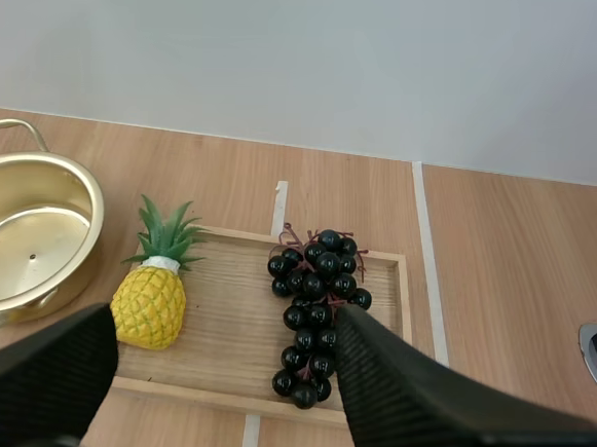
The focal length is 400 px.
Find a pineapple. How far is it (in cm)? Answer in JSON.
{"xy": [148, 304], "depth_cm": 30.8}
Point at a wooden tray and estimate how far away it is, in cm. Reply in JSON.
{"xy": [221, 364], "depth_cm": 34.1}
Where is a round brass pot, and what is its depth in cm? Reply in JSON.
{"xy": [23, 214], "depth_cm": 41.0}
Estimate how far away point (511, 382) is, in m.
0.354
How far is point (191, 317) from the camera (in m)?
0.362
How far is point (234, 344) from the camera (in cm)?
35.1
